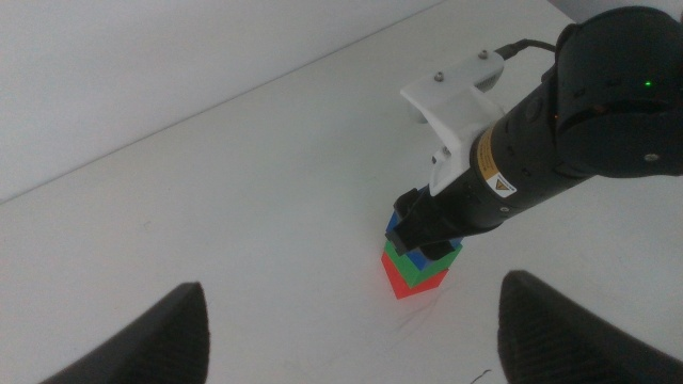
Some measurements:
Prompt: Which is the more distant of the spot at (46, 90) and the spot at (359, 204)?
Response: the spot at (359, 204)

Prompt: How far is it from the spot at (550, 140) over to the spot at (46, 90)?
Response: approx. 49.0 cm

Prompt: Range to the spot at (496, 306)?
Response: approx. 53.1 cm

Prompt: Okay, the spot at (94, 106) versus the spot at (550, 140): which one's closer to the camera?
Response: the spot at (550, 140)

